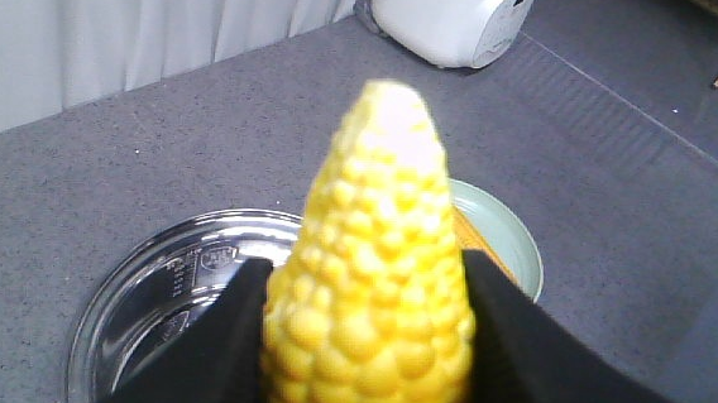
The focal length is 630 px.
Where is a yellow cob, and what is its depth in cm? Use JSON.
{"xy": [369, 322], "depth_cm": 9.2}
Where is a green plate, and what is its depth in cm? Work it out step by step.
Pixel: (505, 231)
Opposite edges: (464, 182), (543, 283)
Size in pixels = √((543 − 464)² + (283 − 182)²) = 128 px
Physical size ≈ 14.7 cm
Distance = focal length × physical size ÷ size in pixels = 630 × 14.7 ÷ 128 = 72.4 cm
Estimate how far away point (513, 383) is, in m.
0.080
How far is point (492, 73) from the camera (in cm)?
99.2
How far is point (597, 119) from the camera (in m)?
0.972
